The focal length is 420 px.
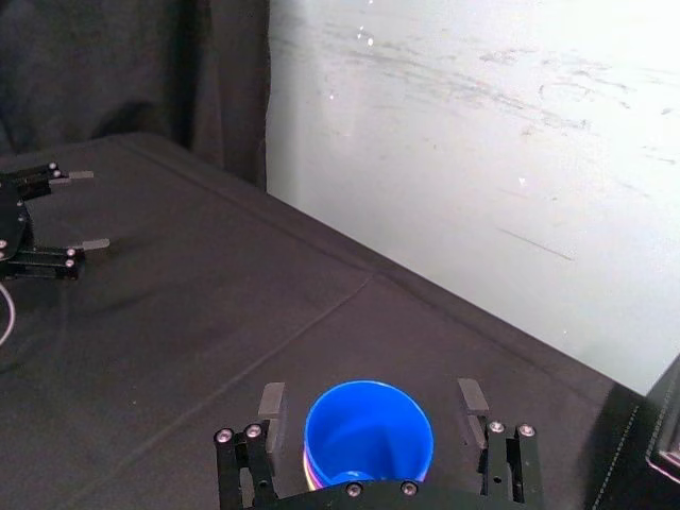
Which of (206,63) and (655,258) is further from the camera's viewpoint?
(206,63)

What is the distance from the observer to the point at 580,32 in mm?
500

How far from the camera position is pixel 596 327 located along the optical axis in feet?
2.049

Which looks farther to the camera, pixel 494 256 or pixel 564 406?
pixel 494 256

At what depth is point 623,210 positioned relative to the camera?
0.541 meters

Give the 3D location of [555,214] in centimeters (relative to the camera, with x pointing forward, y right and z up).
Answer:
(60.3, 30.6, 6.9)

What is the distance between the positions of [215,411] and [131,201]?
37.4 centimetres

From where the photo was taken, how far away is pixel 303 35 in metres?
0.801

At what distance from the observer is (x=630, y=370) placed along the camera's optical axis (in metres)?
0.614

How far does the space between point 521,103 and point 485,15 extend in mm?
129

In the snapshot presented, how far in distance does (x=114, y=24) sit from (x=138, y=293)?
48.7 cm

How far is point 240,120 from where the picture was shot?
2.686 ft

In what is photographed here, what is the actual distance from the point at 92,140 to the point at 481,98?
2.146 ft

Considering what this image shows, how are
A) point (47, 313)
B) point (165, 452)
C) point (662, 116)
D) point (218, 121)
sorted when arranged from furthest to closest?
point (218, 121) > point (662, 116) > point (47, 313) > point (165, 452)

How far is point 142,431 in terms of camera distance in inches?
12.14

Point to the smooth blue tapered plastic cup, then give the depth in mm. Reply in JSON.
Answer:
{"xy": [369, 438], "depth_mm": 260}

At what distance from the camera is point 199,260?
478 mm

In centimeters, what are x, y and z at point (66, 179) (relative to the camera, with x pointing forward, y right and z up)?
(35.1, -23.5, 7.0)
